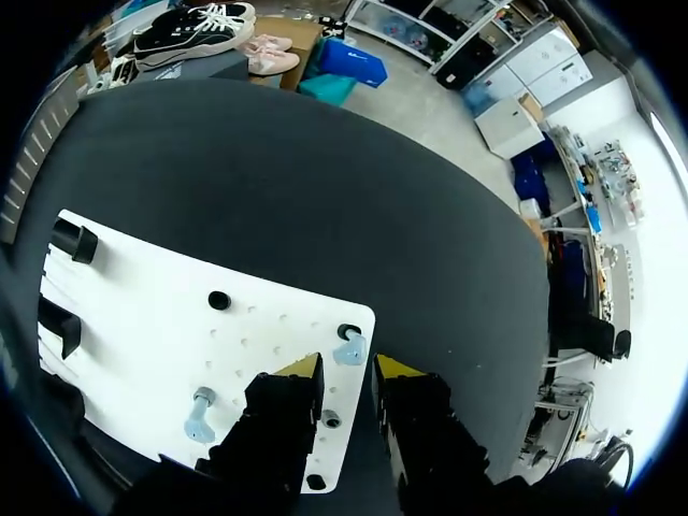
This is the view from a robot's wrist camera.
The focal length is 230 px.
As far as I can tell, pixel (352, 374) is 139mm from the camera.
The distance between the lens and pixel (233, 183) is 138mm.
The depth of pixel (342, 161) is 174mm.
The depth of pixel (316, 440) is 121mm.
